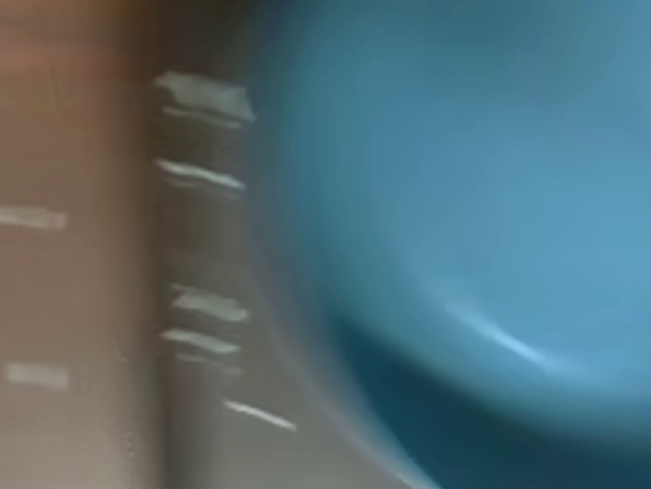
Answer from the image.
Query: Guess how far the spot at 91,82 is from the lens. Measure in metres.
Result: 0.280 metres.
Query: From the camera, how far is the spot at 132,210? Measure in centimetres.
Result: 28.0 centimetres.
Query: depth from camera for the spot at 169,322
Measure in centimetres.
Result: 28.0 centimetres.
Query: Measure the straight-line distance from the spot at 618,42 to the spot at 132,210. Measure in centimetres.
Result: 14.0 centimetres.
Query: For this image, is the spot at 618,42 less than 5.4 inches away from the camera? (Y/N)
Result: N.
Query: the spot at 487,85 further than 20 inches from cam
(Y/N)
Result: N.
